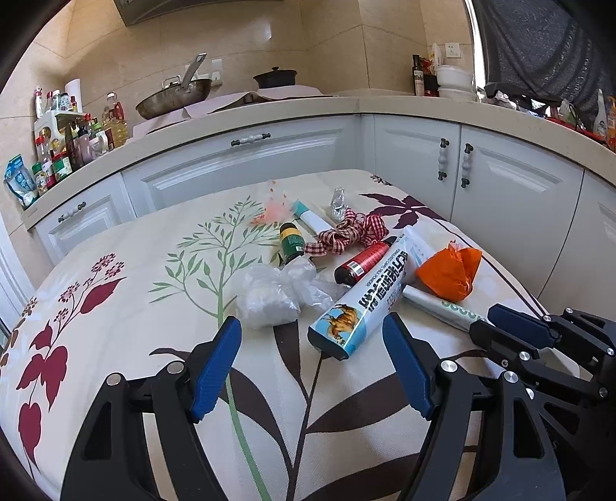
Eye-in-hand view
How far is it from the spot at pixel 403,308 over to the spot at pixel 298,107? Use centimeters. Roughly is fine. around 67 cm
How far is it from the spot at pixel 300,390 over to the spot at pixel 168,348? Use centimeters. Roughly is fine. around 11 cm
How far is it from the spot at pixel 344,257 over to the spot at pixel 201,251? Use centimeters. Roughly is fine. around 16 cm
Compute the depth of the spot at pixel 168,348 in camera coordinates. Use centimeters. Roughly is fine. around 15 cm
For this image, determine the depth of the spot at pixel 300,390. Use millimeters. around 120 mm
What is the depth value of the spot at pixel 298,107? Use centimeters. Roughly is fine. around 61 cm
